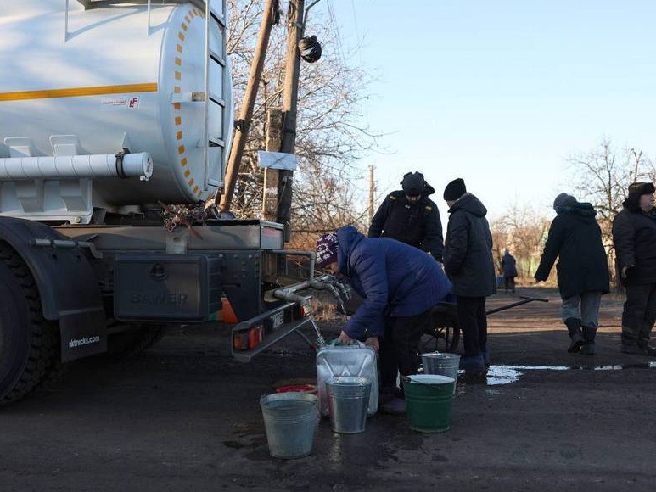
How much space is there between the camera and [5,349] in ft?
14.4

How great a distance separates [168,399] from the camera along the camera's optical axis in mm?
5044

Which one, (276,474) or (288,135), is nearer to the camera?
(276,474)

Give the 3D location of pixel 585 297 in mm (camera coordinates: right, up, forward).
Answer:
(2778, -554, 7195)

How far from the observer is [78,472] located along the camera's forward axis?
346cm

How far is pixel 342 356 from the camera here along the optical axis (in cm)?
438

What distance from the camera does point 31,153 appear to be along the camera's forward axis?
16.7ft

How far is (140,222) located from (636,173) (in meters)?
28.8

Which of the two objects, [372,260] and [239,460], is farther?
[372,260]

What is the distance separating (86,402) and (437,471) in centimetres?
282

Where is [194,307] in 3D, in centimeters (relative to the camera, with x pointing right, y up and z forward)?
(-92, -43, 449)

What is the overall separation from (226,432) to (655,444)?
2628 mm

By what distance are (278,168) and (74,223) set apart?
156 inches

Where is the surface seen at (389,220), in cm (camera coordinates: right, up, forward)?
(64, 26, 693)

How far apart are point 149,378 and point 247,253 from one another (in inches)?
68.0

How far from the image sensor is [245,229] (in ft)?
15.9

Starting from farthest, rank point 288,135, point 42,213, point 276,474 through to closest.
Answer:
point 288,135 > point 42,213 > point 276,474

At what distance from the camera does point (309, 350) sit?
7135 millimetres

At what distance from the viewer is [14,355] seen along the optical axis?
4.36 meters

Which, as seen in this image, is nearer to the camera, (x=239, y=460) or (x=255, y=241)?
(x=239, y=460)

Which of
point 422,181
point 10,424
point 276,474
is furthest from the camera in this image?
point 422,181

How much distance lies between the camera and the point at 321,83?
54.4 ft

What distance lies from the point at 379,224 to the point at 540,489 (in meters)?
4.13
